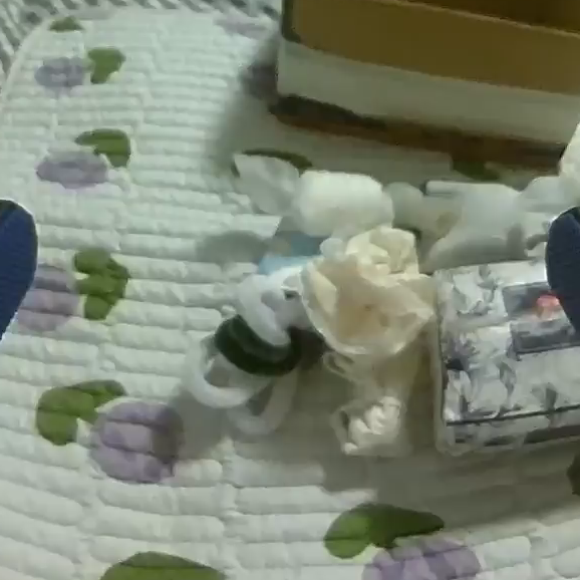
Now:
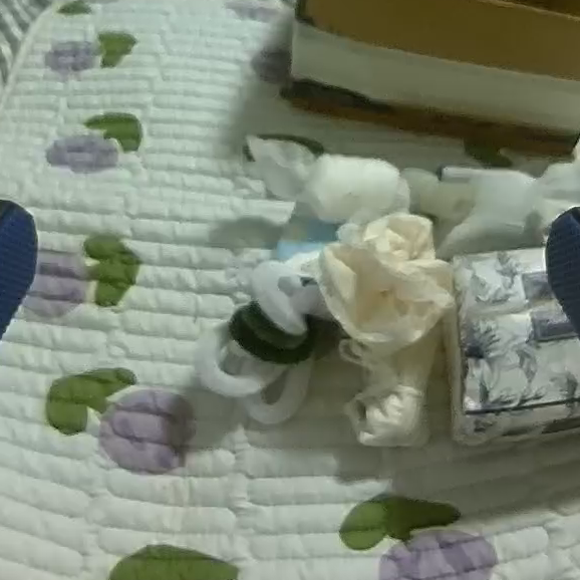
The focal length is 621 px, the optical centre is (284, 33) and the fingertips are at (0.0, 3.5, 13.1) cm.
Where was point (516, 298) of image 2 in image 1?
[496, 311]
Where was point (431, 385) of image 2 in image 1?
[414, 397]
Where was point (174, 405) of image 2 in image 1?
[163, 417]
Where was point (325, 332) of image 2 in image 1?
[309, 345]
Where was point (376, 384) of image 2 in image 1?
[360, 396]
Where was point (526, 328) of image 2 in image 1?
[505, 341]
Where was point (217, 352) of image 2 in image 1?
[204, 365]
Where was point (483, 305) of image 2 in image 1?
[463, 318]
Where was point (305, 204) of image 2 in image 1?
[290, 219]
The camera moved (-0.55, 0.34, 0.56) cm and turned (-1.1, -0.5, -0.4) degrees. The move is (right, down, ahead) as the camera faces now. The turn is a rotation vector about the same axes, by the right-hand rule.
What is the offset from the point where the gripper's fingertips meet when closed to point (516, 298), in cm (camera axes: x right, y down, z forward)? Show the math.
In image 1: (496, 311)
Lens distortion: too large to triangulate
Depth ≈ 23.3 cm
Right of the camera ≈ 9.8 cm
Down from the camera ≈ 11.2 cm
From the fingertips = (right, down, depth) − fingertips = (9.8, 11.2, 23.3) − (0.0, 3.5, 13.1) = (9.8, 7.7, 10.2) cm
Between the fingers? no
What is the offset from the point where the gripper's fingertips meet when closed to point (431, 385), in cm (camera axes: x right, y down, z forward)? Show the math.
In image 1: (414, 397)
Lens distortion: too large to triangulate
Depth ≈ 23.7 cm
Right of the camera ≈ 6.5 cm
Down from the camera ≈ 15.6 cm
From the fingertips = (right, down, depth) − fingertips = (6.5, 15.6, 23.7) − (0.0, 3.5, 13.1) = (6.5, 12.1, 10.6) cm
Between the fingers? no
